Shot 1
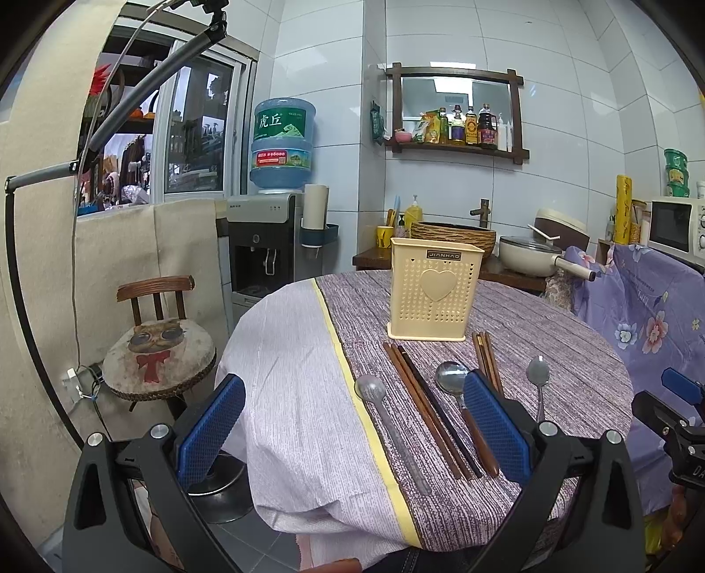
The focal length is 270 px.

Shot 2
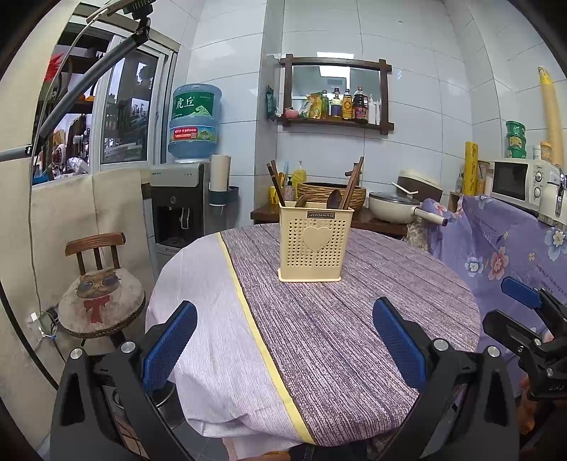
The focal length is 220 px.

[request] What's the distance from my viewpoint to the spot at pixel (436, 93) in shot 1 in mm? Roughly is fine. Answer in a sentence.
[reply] I'd estimate 1110 mm.
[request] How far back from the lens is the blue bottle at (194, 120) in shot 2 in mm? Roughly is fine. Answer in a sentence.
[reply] Its depth is about 839 mm.
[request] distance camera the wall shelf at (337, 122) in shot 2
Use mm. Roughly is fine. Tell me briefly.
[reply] Approximately 1188 mm.
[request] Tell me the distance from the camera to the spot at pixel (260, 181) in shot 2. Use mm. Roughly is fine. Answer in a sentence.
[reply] The depth is 1184 mm.
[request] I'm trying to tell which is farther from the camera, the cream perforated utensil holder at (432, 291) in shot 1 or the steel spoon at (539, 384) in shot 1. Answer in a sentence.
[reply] I think the cream perforated utensil holder.
